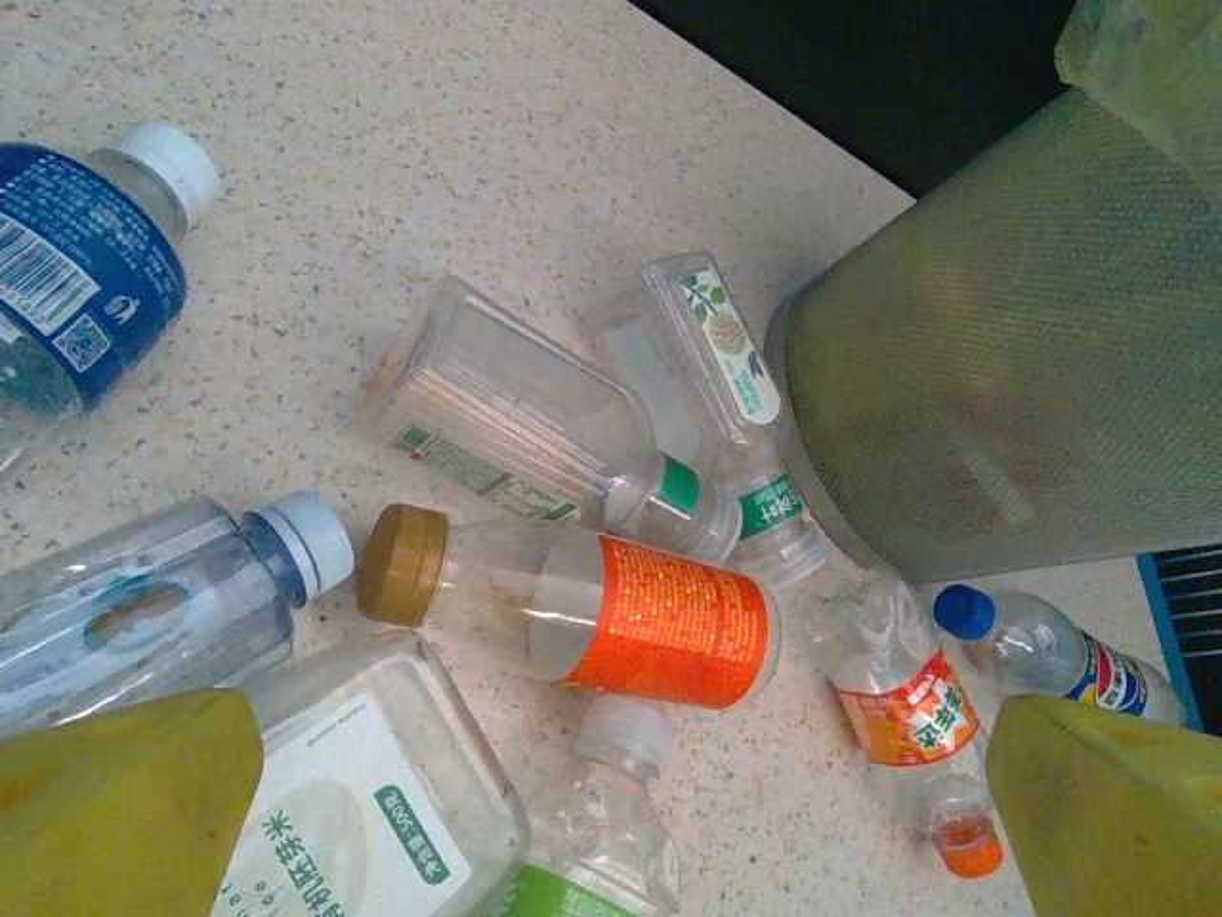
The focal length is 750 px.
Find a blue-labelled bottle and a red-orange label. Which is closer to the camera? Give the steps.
Blue-labelled bottle: pixel (172, 602), depth ≈ 19.0 cm
Red-orange label: pixel (680, 635), depth ≈ 26.9 cm
Depths: 19.0 < 26.9
Closer to the camera: blue-labelled bottle
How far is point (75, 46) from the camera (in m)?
0.27
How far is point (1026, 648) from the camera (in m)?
0.45
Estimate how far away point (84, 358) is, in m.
0.19
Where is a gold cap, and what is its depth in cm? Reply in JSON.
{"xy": [405, 553], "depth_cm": 23.8}
